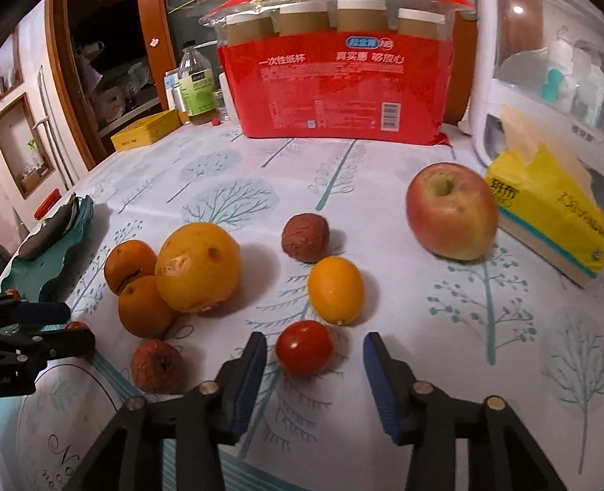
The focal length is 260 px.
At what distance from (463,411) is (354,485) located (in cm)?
6.4

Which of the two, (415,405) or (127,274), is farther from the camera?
(127,274)

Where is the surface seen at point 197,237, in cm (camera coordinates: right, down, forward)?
(-5.7, -0.5, 13.1)

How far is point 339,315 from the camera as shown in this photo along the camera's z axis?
0.401ft

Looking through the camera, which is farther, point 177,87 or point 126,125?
point 126,125

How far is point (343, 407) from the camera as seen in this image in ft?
0.340

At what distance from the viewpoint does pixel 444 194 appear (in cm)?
13.8

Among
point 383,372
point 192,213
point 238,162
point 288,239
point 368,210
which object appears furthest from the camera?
point 238,162

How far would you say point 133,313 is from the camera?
0.123 meters

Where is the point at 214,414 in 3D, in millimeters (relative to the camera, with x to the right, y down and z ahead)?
(-29, 52, 66)

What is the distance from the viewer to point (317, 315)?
0.467ft

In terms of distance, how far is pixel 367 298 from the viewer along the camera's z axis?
14.7 centimetres

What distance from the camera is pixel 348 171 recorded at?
0.252 m

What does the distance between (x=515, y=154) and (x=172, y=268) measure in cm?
27.3

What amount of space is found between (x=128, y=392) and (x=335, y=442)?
0.126 m

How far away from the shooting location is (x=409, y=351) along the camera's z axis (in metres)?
0.119

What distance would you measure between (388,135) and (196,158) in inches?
10.41

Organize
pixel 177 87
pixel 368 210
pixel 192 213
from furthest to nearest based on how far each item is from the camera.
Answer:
1. pixel 177 87
2. pixel 192 213
3. pixel 368 210

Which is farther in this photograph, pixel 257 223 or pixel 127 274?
pixel 257 223

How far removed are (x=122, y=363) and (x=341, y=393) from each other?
5.60 inches

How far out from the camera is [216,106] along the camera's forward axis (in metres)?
0.460

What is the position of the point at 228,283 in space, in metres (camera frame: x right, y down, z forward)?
(-0.041, 0.020, 0.137)

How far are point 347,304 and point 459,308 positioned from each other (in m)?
0.074
